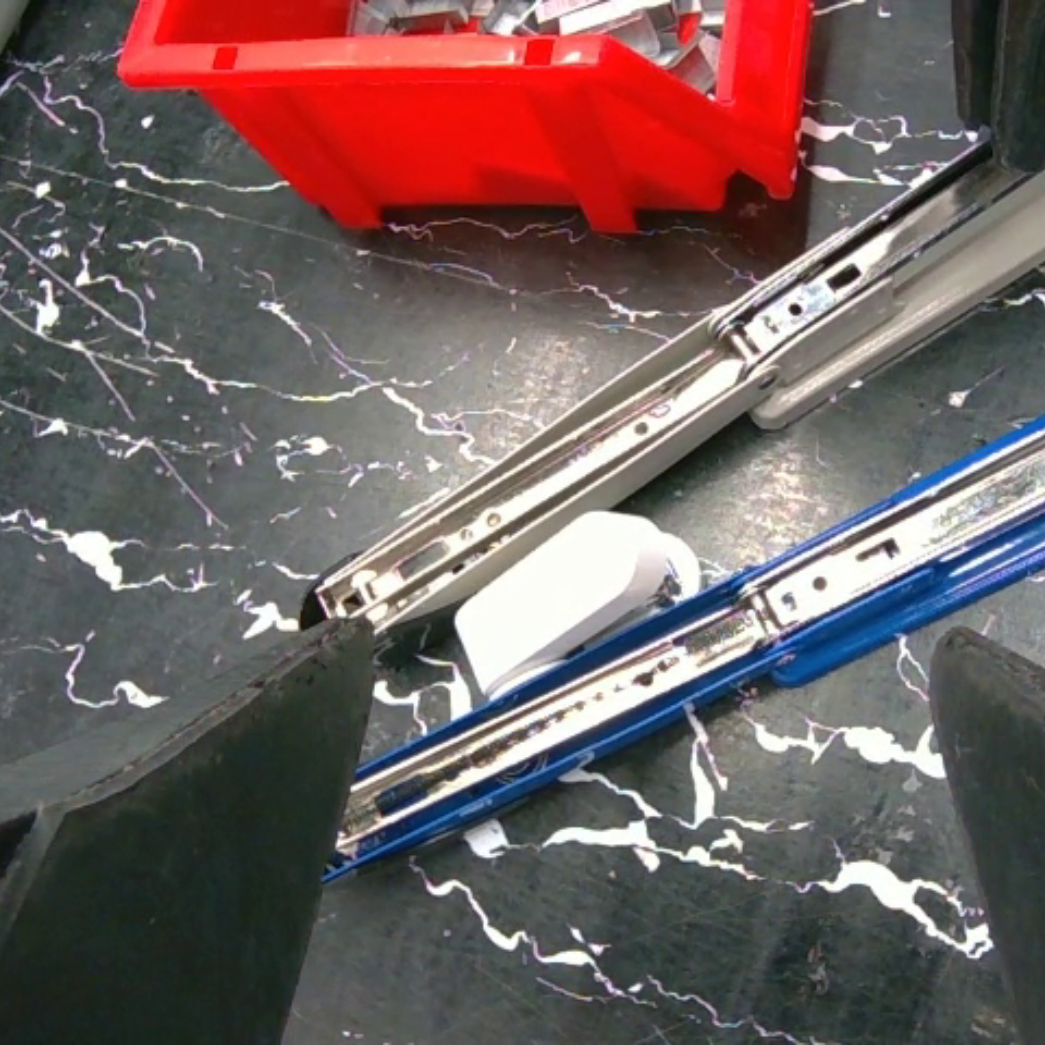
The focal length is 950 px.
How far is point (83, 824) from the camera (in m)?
0.077
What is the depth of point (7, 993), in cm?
6.8
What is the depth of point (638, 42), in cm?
29.9
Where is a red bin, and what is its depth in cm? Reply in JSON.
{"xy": [399, 120], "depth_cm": 26.0}
